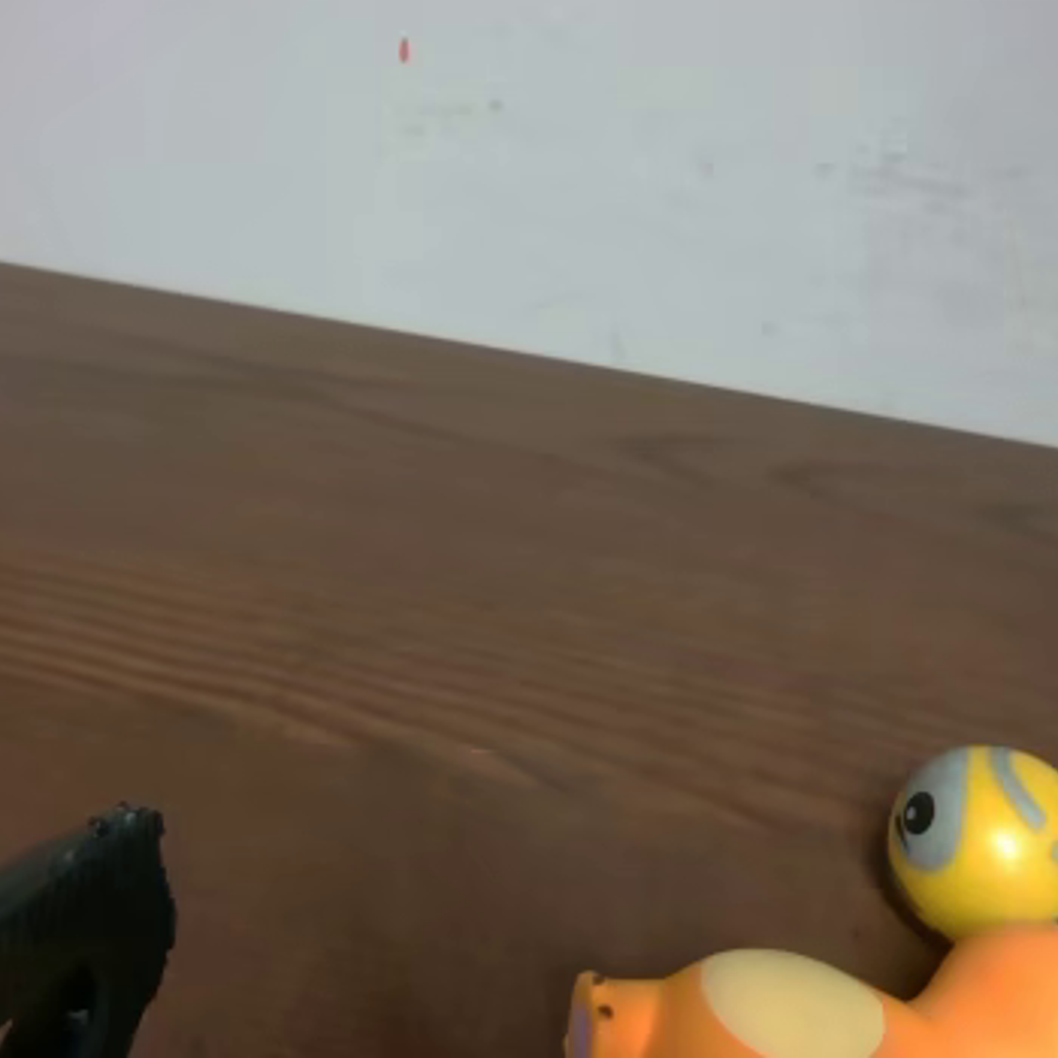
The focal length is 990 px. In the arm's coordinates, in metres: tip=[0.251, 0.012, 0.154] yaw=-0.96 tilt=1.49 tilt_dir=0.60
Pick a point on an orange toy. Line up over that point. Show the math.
Orange toy: pixel (1023, 999)
Where the gripper would land: below the image
Gap right in the image: about 0.105 m
Gap up in the image: about 0.064 m
Image right, in the arm's axes = (cos(yaw), sin(yaw)) = (cos(-0.96), sin(-0.96)) = (0.574, -0.819)
Image up, in the arm's axes = (-sin(yaw), cos(yaw)) = (0.819, 0.574)
Move = gap right * image right + gap up * image up = 0.105 * (0.574, -0.819) + 0.064 * (0.819, 0.574) = (0.113, -0.049) m
Target = tip + move = (0.251, 0.012) + (0.113, -0.049) = (0.364, -0.037) m
Length of the move = sqrt(0.113^2 + (-0.049)^2) = 0.123 m
Already lined up (within 0.02 m)? 0.123 >= 0.02, so no
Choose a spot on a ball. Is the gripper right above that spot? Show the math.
Ball: pixel (989, 829)
Where the gripper would land: below the image
Gap right in the image: about 0.118 m
Gap up in the image: about 0.119 m
Image right, in the arm's axes = (cos(yaw), sin(yaw)) = (cos(-0.96), sin(-0.96)) = (0.574, -0.819)
Image up, in the arm's axes = (-sin(yaw), cos(yaw)) = (0.819, 0.574)
Move = gap right * image right + gap up * image up = 0.118 * (0.574, -0.819) + 0.119 * (0.819, 0.574) = (0.165, -0.028) m
Target = tip + move = (0.251, 0.012) + (0.165, -0.028) = (0.416, -0.016) m
Length of the move = sqrt(0.165^2 + (-0.028)^2) = 0.167 m
Lined up (within 0.02 m)? 0.167 >= 0.02, so no
